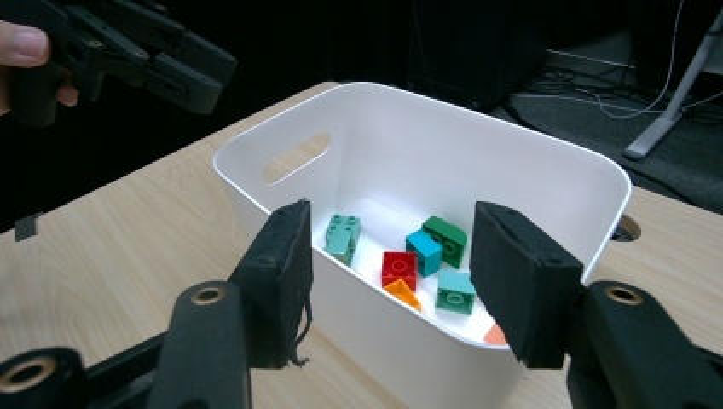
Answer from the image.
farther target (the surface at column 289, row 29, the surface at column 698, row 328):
the surface at column 289, row 29
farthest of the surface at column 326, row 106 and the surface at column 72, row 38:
the surface at column 326, row 106
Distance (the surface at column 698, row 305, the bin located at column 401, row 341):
30.0 cm
